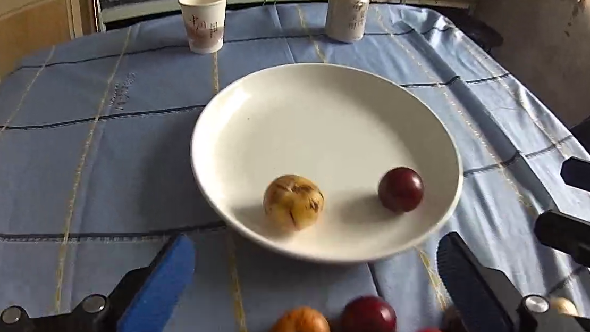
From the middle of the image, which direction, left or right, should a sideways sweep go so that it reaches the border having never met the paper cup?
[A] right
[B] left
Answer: A
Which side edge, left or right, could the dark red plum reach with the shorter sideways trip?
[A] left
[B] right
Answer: B
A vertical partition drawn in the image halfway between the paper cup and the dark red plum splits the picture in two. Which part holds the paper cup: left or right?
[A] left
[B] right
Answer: A
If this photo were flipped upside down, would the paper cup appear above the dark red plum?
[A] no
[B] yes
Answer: A
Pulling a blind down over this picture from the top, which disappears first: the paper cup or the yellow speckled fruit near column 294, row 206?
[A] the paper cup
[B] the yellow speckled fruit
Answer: A
